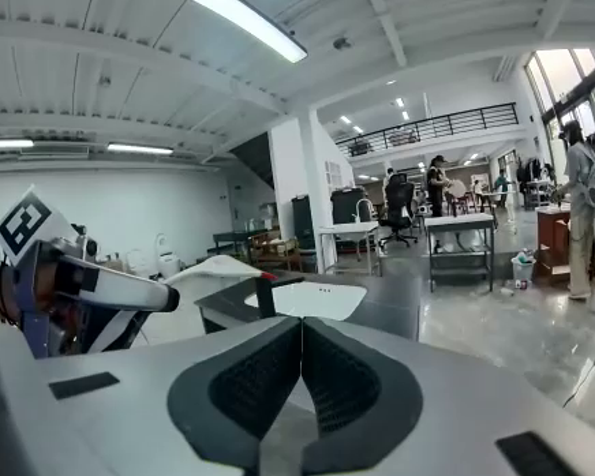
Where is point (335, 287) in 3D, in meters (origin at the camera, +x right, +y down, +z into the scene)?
(0.155, 0.206, 0.848)

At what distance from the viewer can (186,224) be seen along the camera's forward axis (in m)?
4.741

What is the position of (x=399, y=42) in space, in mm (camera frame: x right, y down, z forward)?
(1050, -1988, 1454)

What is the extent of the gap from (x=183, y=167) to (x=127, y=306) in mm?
5323

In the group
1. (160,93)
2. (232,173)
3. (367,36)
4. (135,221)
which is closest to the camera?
(367,36)

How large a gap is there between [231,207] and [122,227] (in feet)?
8.868

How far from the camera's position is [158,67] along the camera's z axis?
142.9 cm

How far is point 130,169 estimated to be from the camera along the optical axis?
11.985ft

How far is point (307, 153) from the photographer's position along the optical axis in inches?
112.14

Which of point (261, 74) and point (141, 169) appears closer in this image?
point (261, 74)

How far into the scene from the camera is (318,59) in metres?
1.958

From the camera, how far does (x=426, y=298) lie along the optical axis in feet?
6.361

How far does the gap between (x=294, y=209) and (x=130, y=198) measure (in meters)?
3.571

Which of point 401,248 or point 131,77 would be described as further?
point 401,248

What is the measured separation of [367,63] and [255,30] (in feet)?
5.418

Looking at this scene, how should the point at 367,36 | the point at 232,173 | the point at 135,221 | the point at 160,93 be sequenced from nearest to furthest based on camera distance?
the point at 367,36, the point at 160,93, the point at 135,221, the point at 232,173

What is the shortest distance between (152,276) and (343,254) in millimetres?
4106

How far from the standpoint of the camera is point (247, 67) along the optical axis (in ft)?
6.503

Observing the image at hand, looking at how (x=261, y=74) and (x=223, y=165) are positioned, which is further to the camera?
(x=223, y=165)

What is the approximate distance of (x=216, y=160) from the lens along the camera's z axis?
5117mm

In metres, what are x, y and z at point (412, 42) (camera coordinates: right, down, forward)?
(1.349, -2.245, 1.598)

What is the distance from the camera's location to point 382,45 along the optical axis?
1695 mm

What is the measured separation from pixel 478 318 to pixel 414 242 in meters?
1.928
